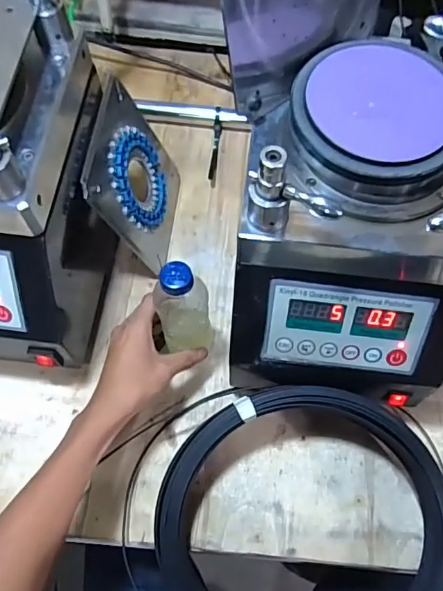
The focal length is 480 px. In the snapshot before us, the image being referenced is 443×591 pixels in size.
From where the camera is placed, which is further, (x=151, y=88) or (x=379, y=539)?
(x=151, y=88)

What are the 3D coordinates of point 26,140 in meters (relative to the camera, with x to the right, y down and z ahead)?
(-0.165, -0.124, 0.450)

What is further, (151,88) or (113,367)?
(151,88)

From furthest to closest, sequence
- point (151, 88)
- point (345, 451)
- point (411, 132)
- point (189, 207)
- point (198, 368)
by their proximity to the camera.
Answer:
point (151, 88) > point (189, 207) > point (198, 368) > point (345, 451) > point (411, 132)

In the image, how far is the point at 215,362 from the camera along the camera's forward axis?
1.954ft

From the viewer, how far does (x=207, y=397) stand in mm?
573

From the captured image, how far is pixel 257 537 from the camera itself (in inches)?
19.58

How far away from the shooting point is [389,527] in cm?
49.8

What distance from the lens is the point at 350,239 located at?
39.9 cm

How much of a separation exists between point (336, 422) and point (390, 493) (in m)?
0.102

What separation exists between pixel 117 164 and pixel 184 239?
14.1cm

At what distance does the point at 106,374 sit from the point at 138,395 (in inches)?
1.75

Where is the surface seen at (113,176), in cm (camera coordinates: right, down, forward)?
(-11.8, -12.2, 57.6)

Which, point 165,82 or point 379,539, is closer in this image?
point 379,539

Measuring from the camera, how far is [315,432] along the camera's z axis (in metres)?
0.554

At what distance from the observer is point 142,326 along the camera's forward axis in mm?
512

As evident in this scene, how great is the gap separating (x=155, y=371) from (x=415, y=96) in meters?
0.341

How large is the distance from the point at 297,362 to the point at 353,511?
0.636ft

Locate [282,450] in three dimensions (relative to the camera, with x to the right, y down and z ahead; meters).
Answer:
(0.073, 0.190, 0.543)

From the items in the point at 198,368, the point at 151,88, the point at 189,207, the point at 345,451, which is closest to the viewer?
the point at 345,451

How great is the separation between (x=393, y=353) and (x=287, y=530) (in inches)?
9.04

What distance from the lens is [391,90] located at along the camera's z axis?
1.396 ft

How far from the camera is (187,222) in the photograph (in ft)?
2.298
